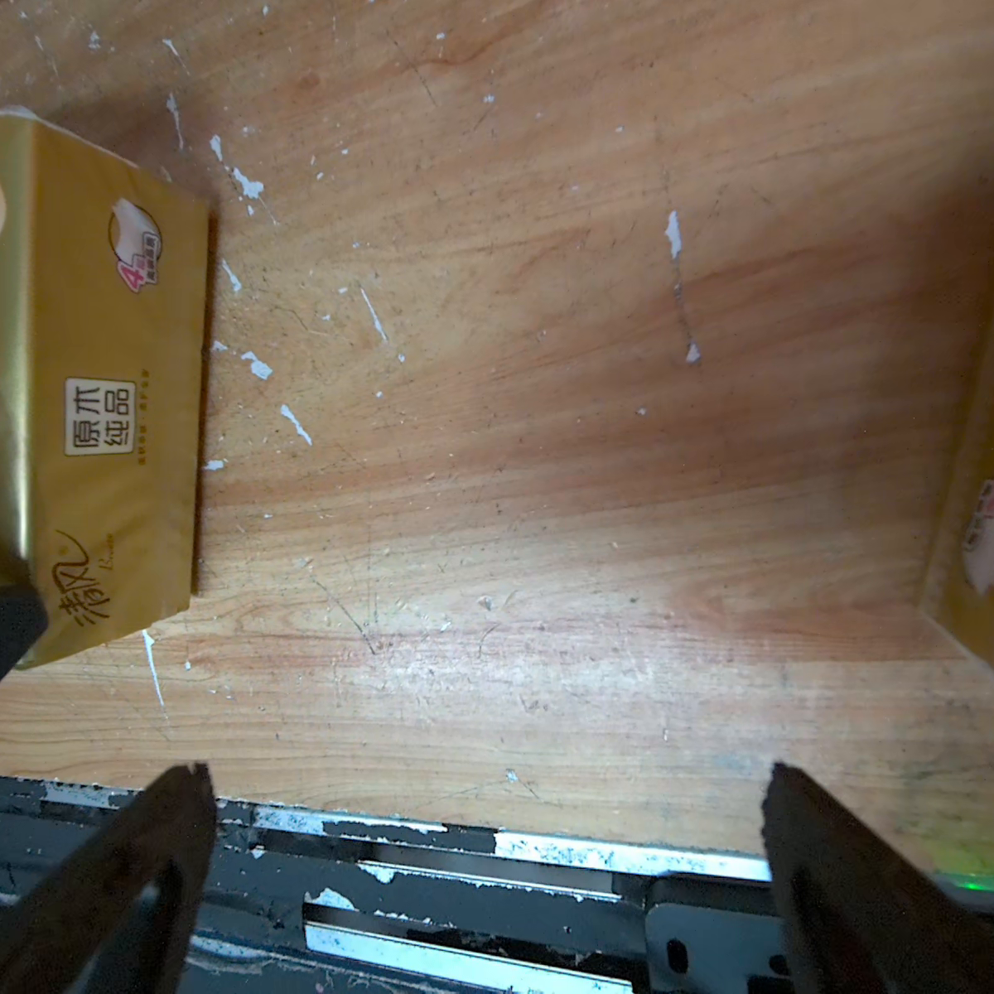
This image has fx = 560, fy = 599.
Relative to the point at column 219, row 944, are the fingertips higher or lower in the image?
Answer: The fingertips are higher in the image.
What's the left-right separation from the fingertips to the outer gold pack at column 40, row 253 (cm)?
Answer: To be in line with the outer gold pack at column 40, row 253, the fingertips should slide 13.5 centimetres left.
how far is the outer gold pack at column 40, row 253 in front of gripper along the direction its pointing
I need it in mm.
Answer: The forward distance from the fingertips along the gripper's pointing direction to the outer gold pack at column 40, row 253 is 111 millimetres.
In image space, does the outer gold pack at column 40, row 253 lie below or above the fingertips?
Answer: The outer gold pack at column 40, row 253 appears above the fingertips in the picture.
